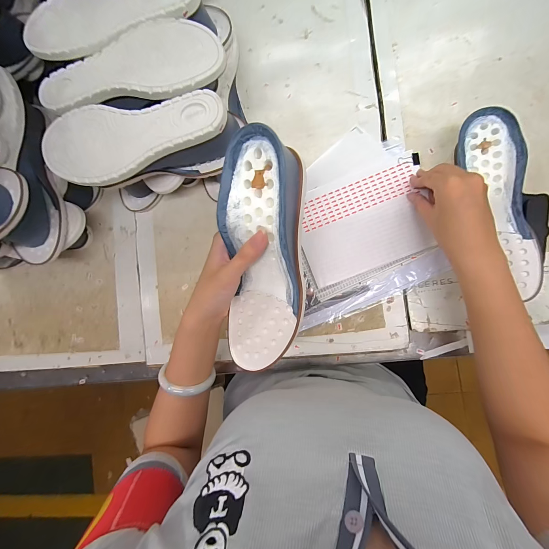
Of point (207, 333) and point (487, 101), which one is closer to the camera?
point (207, 333)

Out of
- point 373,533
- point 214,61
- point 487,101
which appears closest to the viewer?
point 373,533

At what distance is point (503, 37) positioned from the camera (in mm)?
375

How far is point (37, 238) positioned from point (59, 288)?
11.9cm

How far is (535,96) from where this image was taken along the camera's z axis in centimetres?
36.6

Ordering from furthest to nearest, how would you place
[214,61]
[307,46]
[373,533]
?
[307,46] > [214,61] > [373,533]

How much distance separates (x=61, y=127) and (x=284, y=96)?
32.1 cm

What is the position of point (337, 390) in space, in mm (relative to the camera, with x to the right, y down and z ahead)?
(77, 140, 302)

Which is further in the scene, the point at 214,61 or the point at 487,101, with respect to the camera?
the point at 487,101

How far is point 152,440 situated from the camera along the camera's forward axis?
1.079ft

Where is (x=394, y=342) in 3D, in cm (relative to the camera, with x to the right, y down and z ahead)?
(17.9, 10.1, 37.1)

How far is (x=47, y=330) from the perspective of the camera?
0.459 metres

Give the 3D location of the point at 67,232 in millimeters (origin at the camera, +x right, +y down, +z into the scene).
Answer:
(-317, -64, 382)

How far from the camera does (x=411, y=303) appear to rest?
0.380 meters

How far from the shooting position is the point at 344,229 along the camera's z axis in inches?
15.20

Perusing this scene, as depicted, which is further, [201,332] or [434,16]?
[434,16]

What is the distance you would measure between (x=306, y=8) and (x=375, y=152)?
0.907 ft

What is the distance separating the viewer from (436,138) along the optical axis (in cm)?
38.7

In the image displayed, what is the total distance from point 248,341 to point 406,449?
179 millimetres

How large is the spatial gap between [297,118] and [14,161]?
15.95 inches

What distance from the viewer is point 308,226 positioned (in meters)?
0.390

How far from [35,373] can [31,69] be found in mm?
533

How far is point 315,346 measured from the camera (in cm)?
38.9
